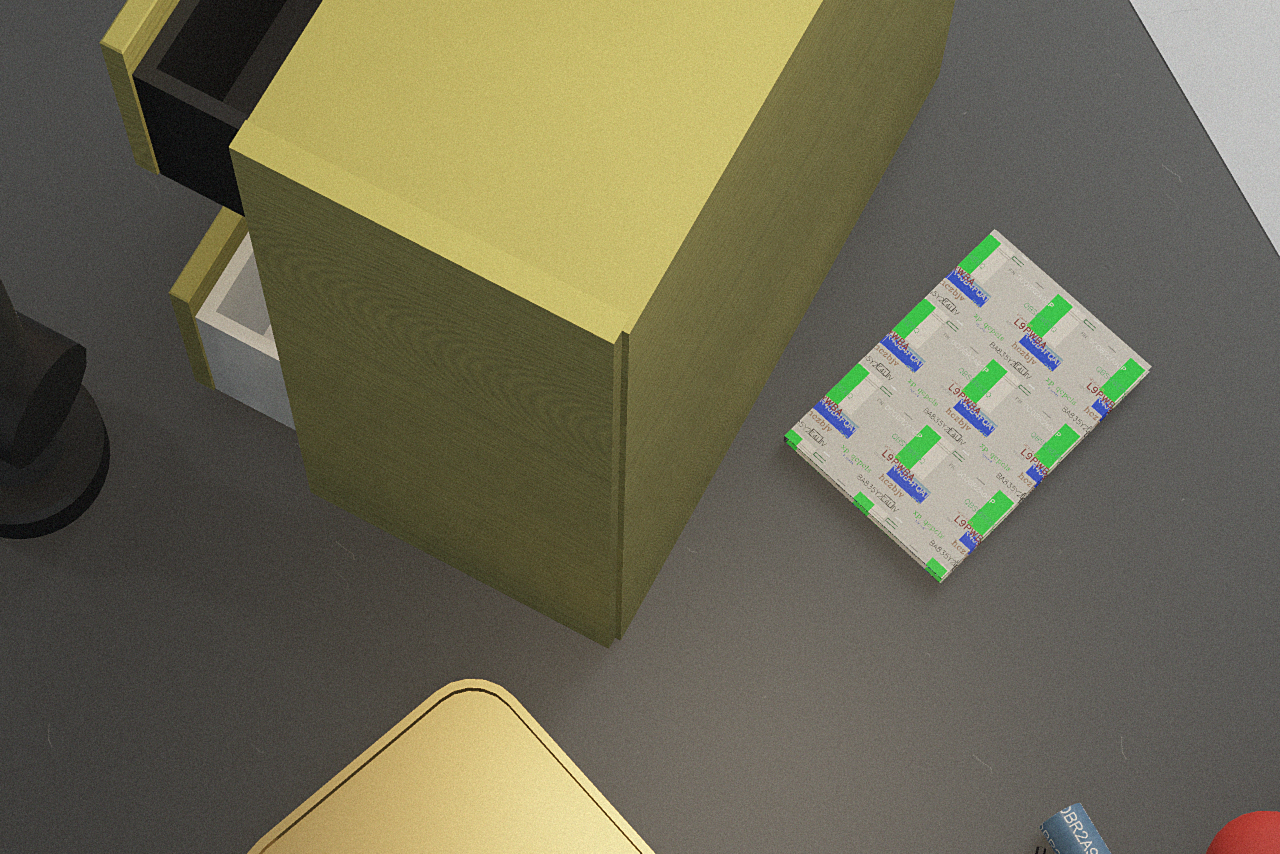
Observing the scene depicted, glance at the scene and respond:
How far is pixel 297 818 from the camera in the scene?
6.398 feet

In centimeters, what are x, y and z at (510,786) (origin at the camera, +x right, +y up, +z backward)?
(-7.1, -19.7, -196.6)

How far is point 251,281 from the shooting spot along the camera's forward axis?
1.958 m

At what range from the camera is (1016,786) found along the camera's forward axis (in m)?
1.972

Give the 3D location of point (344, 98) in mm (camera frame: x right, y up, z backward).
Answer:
(-130, 144, -1575)

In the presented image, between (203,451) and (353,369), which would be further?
(203,451)

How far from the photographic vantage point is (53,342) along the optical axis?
1.869 metres

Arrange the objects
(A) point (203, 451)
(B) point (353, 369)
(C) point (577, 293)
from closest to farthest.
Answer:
(C) point (577, 293) → (B) point (353, 369) → (A) point (203, 451)

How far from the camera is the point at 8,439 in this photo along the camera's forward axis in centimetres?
185.9

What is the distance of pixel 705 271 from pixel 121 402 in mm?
509

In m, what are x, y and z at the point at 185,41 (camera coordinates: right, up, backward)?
(-0.208, 0.177, -1.646)

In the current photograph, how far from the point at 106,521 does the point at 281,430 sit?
11.1 cm

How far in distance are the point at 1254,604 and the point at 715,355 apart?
0.389m

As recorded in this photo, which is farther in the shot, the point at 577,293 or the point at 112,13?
the point at 112,13

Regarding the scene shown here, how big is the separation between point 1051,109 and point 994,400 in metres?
0.189

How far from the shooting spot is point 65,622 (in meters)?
1.996

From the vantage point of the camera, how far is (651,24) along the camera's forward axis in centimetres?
158.8

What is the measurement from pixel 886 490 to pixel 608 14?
0.504 metres

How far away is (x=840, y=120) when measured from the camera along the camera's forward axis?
71.78 inches

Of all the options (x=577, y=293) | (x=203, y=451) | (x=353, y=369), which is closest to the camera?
(x=577, y=293)

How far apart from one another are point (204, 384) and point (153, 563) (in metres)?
0.105

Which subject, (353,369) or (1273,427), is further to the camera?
(1273,427)

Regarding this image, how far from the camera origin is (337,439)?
1896mm
